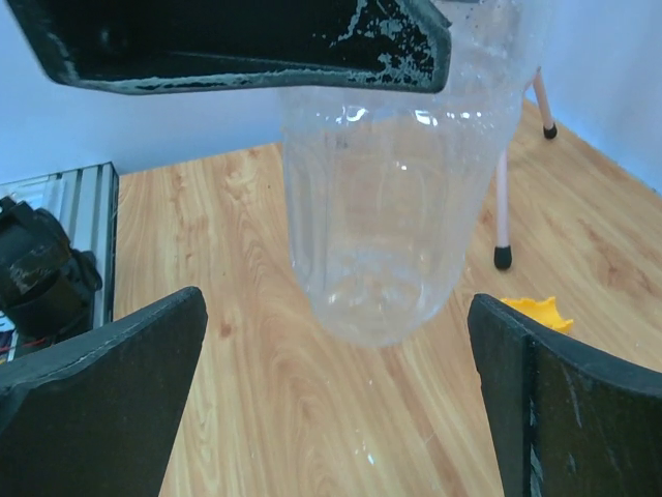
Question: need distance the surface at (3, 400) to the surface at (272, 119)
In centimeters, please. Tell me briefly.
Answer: Roughly 70.4 centimeters.

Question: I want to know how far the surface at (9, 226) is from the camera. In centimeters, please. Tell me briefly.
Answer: 38.9 centimeters, roughly.

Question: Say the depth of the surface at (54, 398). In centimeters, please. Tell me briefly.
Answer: It's roughly 7.9 centimeters from the lens.

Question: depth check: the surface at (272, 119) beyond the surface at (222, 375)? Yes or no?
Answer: yes

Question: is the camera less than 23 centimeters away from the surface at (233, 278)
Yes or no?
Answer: no

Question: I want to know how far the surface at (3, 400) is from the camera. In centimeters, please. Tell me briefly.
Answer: The depth is 6.8 centimeters.

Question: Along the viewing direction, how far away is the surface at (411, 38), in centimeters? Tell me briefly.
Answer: The camera is 8.2 centimeters from the surface at (411, 38).

